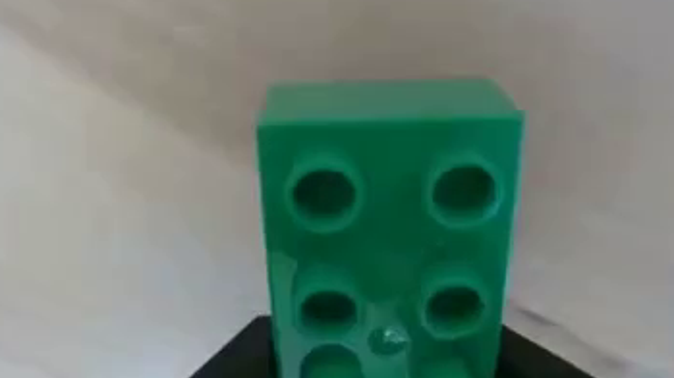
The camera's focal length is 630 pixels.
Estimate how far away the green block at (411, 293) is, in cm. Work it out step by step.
Physical span ≈ 3.0 cm
Opposite edges: (271, 298), (504, 291)
Span in the image = √((504 − 271)² + (298 − 291)²) = 233 px
Distance = focal length × physical span / span in the image = 630 × 3.0 / 233 = 8.1 cm
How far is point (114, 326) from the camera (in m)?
0.126
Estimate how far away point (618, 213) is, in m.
0.108
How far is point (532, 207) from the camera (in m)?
0.109
